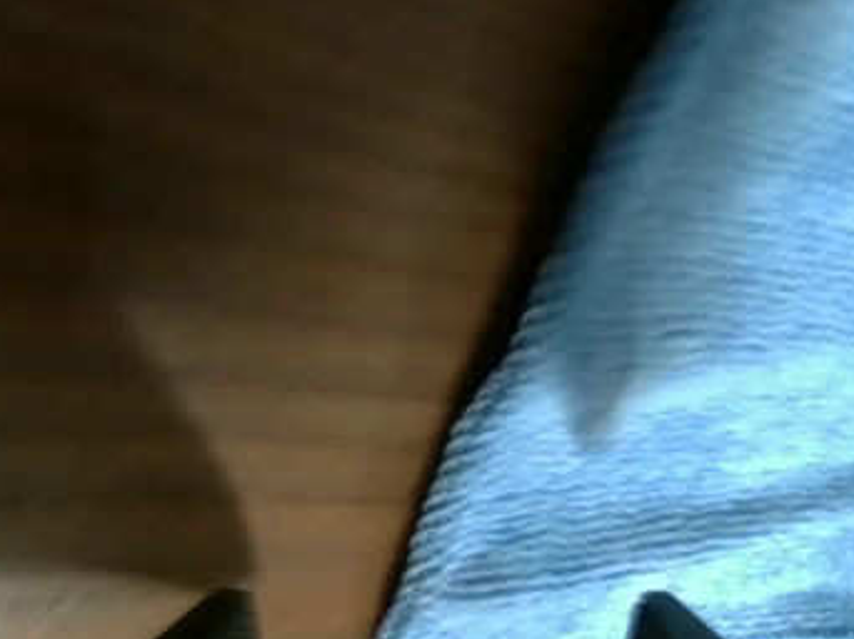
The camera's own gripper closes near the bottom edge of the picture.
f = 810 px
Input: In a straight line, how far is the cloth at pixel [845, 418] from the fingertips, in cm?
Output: 9.0 centimetres
